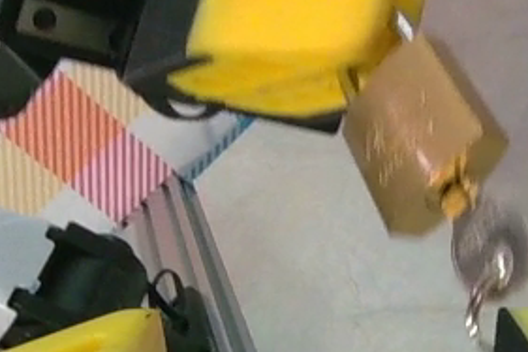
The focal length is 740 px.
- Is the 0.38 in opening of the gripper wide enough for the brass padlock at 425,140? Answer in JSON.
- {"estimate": false}
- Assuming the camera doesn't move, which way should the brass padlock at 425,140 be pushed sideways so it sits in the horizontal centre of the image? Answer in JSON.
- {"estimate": "left"}
